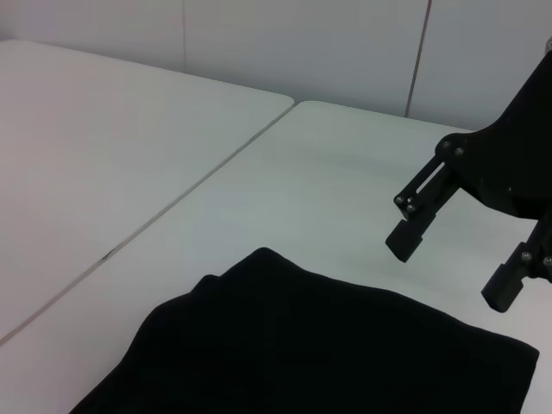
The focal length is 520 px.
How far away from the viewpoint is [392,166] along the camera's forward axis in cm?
62.8

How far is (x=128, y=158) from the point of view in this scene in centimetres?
59.7

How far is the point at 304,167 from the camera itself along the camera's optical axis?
609 millimetres

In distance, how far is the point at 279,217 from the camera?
1.686 ft

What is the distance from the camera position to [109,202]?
0.52 metres

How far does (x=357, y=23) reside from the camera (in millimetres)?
740

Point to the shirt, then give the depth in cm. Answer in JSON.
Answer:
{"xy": [303, 354], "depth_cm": 35.7}

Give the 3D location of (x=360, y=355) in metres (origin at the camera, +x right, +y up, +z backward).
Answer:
(0.061, -0.099, -0.357)

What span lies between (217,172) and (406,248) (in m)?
0.31

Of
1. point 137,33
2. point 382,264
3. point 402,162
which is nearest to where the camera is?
point 382,264

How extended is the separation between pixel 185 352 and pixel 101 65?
2.126 feet

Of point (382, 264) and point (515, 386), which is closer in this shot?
point (515, 386)

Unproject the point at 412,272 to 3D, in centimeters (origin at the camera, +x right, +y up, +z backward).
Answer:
(12.3, -5.4, -45.4)

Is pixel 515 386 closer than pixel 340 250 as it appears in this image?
Yes

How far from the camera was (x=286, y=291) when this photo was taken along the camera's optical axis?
406 millimetres

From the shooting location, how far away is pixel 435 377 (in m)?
0.34

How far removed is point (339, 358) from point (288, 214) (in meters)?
0.19

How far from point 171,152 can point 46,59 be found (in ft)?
1.31
